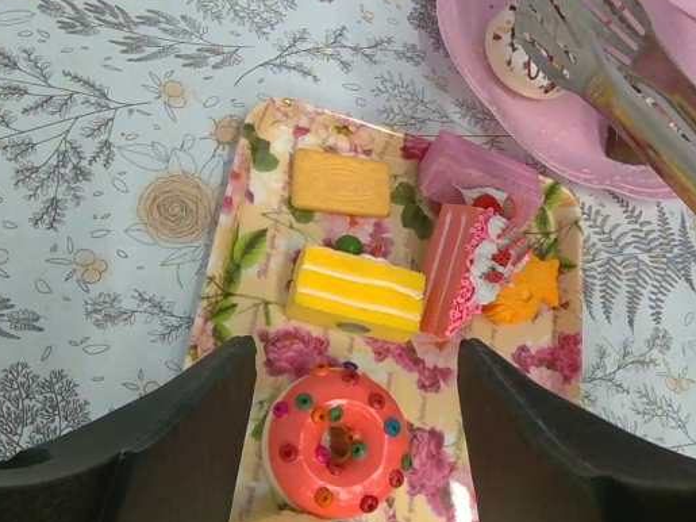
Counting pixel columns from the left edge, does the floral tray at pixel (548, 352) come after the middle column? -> Yes
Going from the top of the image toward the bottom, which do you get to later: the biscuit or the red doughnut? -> The red doughnut
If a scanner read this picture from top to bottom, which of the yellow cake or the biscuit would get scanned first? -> The biscuit
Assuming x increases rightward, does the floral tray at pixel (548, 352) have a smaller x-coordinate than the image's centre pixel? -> No
